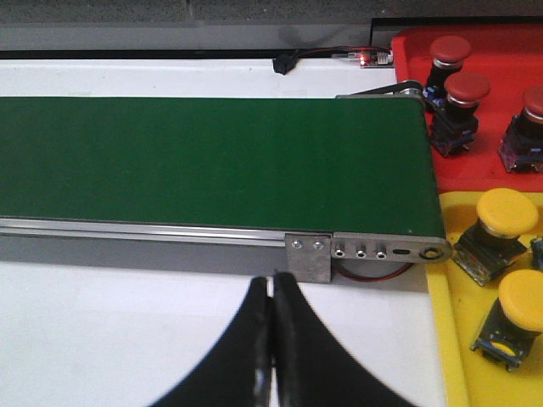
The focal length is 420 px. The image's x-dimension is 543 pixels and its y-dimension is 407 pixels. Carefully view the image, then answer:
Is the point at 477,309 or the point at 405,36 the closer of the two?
the point at 477,309

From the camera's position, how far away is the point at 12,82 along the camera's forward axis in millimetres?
581

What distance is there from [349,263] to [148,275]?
17.6cm

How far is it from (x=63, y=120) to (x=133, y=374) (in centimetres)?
24.3

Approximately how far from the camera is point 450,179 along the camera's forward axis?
0.371 m

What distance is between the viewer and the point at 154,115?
396mm

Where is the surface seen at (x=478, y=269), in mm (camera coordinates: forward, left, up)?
(323, -161, -58)

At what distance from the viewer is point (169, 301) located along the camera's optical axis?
13.90 inches

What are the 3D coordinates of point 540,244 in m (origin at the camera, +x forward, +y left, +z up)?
(0.328, -0.211, -0.040)

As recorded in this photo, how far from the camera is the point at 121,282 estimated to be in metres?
0.369

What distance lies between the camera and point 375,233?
0.954ft

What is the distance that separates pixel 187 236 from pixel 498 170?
0.985 ft

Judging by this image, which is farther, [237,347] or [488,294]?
[488,294]

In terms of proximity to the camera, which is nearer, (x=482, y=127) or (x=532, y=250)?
(x=532, y=250)

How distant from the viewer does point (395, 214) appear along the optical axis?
0.984 ft

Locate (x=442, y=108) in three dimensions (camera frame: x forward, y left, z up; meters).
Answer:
(0.404, -0.167, 0.081)

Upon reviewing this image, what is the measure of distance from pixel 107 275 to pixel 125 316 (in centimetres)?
4.6

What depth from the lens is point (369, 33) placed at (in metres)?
0.529

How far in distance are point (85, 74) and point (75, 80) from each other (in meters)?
0.017

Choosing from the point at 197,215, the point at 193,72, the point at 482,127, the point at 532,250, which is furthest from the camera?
the point at 193,72

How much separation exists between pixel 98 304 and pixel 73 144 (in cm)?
14.5

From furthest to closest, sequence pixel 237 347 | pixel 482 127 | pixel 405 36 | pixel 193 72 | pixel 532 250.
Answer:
1. pixel 193 72
2. pixel 405 36
3. pixel 482 127
4. pixel 532 250
5. pixel 237 347

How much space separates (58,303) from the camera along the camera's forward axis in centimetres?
36.2
